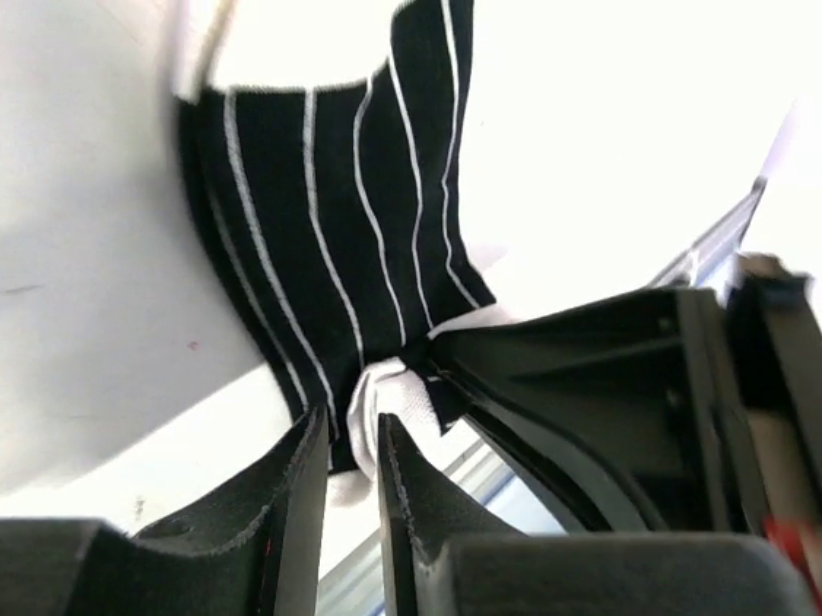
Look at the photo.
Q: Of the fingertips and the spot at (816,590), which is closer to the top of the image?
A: the fingertips
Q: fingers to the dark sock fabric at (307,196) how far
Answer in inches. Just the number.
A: 2.3
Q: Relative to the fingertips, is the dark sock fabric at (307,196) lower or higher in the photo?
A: higher
